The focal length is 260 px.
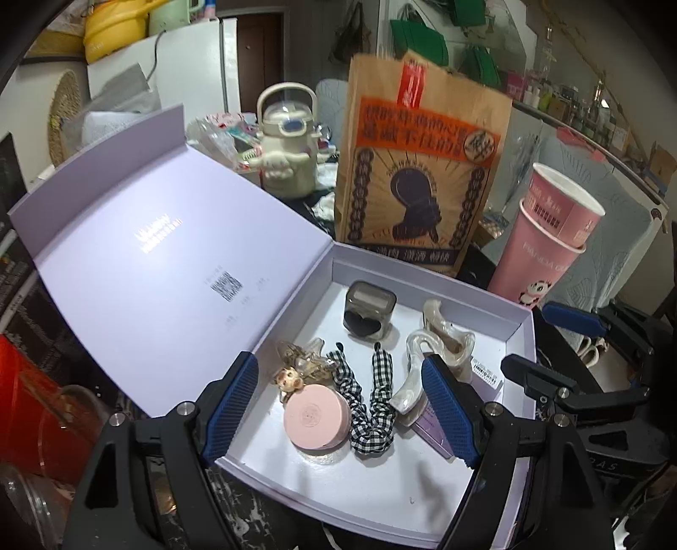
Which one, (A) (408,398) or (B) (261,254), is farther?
(B) (261,254)

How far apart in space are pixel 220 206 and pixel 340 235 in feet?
0.40

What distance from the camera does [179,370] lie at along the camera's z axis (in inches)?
5.61

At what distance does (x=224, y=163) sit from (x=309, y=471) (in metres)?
0.38

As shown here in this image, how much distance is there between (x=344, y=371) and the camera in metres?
0.20

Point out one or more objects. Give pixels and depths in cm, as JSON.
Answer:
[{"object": "cream bottle", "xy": [288, 144], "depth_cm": 33.6}, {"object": "gold charm", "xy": [295, 364], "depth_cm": 19.9}, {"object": "pink round compact", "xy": [317, 416], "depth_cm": 16.7}, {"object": "lilac card", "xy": [432, 427], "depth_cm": 17.4}, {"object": "black-and-white gingham scrunchie", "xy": [372, 406], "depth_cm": 18.6}, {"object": "black heart", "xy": [363, 324], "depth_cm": 23.2}]

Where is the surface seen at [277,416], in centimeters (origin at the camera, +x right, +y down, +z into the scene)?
(-4.9, 10.8, 19.2)

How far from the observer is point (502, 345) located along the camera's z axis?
242 mm

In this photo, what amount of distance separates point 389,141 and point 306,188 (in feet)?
0.78

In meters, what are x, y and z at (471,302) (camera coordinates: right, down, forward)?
(0.134, 0.016, 0.235)

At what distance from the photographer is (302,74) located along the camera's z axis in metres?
2.30

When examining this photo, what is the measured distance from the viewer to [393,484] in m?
0.16

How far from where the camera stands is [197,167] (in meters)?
0.23

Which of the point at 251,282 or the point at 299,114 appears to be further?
the point at 299,114

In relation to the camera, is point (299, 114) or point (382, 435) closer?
point (382, 435)

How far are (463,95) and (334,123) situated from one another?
606mm

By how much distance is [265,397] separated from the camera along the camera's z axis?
0.20 m

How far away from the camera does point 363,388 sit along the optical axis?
0.703 ft
